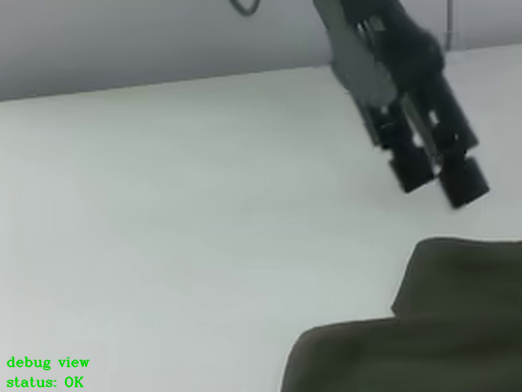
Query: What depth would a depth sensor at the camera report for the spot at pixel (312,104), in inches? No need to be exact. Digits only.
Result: 33
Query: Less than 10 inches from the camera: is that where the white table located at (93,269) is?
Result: Nope.
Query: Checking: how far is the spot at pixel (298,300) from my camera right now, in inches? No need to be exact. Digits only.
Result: 24
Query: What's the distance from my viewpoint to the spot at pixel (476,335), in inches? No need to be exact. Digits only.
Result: 21
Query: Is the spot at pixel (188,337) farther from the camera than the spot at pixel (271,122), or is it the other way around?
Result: spot at pixel (271,122)
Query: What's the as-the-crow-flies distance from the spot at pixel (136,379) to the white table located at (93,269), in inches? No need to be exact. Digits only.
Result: 4
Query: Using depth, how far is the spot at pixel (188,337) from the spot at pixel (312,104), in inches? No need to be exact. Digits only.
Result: 12
